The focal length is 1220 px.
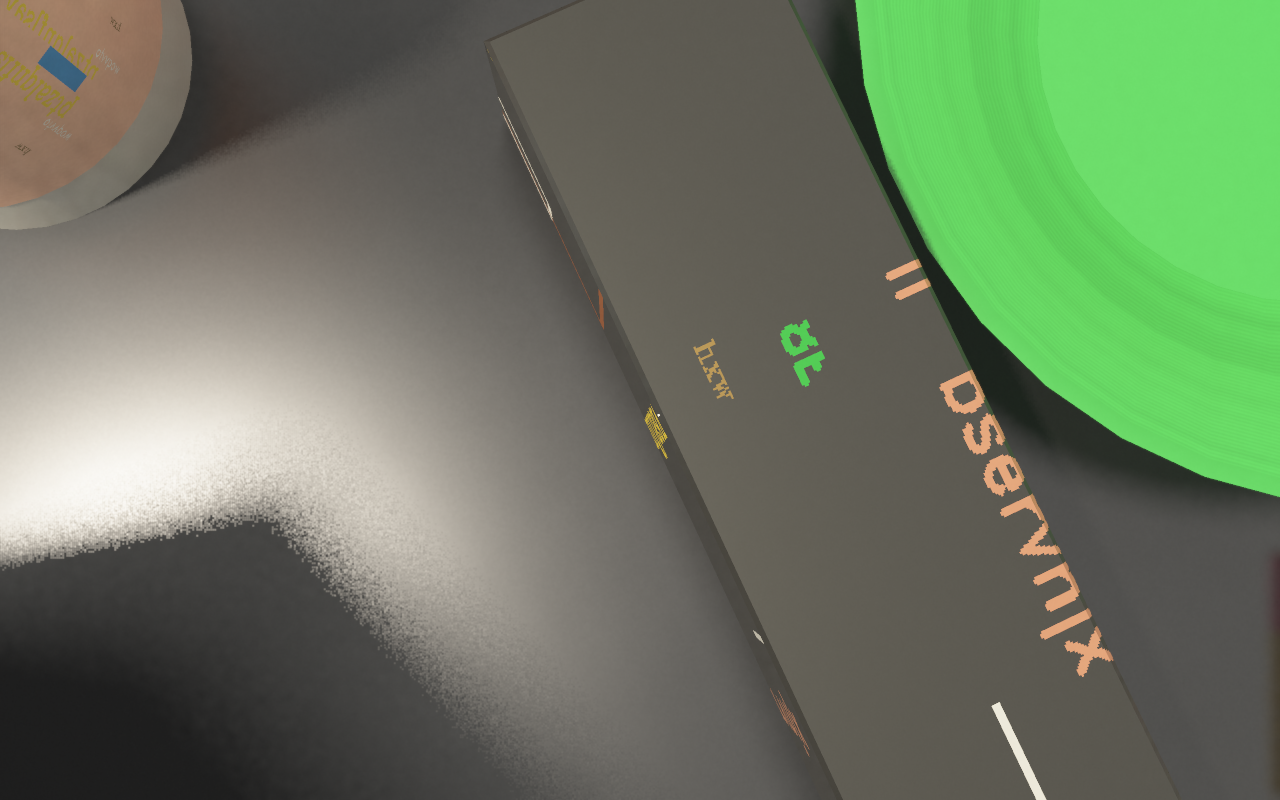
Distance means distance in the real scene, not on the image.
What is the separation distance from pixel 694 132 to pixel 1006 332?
0.202 ft

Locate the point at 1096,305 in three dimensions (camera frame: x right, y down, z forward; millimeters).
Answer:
(79, -16, 210)

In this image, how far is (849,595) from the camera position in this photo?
0.591 feet

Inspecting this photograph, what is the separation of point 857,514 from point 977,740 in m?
0.037

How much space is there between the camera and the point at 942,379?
0.183 m

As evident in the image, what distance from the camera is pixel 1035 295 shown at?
20.6 centimetres

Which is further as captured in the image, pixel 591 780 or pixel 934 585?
pixel 591 780

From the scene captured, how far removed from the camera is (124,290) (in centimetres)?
21.9

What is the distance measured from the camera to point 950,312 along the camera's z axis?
222mm

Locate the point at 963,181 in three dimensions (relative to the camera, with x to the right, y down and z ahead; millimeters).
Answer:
(55, -37, 208)

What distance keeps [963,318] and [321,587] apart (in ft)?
0.411

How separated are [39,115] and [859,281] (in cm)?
12.6

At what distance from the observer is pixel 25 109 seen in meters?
0.180

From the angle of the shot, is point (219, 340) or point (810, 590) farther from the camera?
point (219, 340)

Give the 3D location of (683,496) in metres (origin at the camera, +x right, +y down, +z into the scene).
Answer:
(0.007, 0.017, 0.209)

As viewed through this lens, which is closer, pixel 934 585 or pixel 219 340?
pixel 934 585

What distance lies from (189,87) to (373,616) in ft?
0.335

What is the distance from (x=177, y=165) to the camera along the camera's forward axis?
0.221 meters

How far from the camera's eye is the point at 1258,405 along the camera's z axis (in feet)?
0.679

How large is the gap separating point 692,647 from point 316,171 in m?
0.110

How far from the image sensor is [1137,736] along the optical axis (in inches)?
7.05
